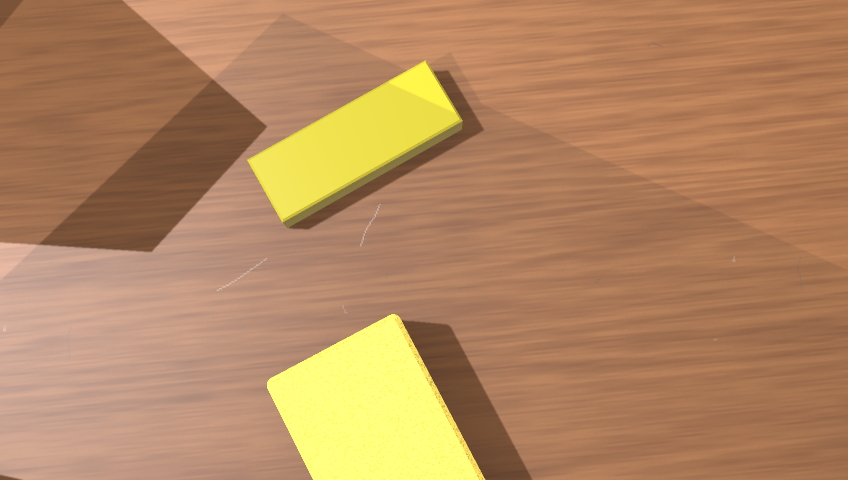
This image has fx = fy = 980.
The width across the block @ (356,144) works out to 0.032 m.
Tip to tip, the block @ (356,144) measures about 0.083 m.
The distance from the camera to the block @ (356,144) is 0.396 m.
